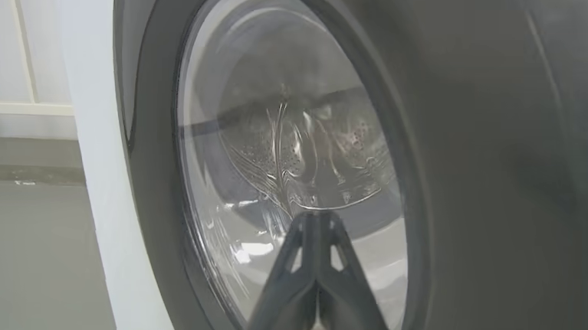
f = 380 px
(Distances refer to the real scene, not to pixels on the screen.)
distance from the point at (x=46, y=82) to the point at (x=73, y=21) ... 93.8 cm
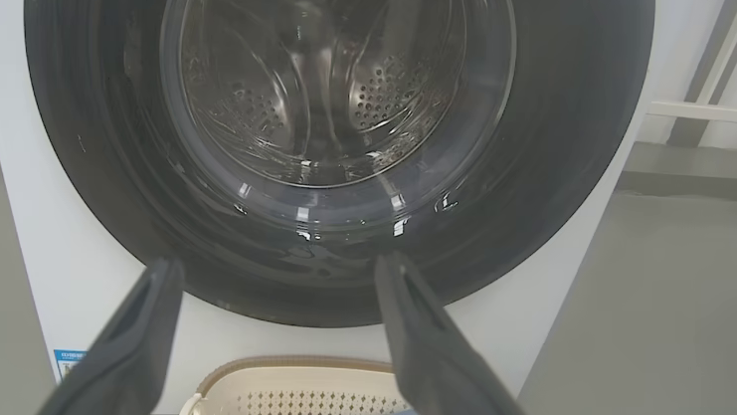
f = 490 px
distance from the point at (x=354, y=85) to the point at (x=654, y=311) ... 78.7 cm
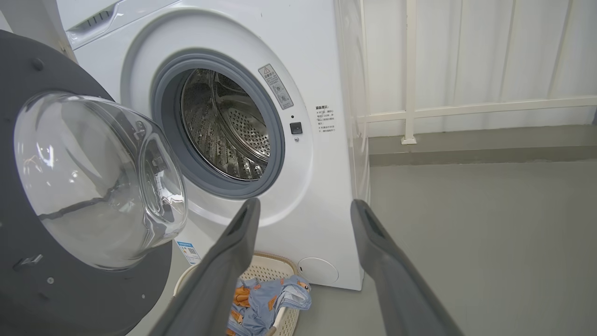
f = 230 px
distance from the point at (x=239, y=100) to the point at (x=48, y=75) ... 48.6 cm
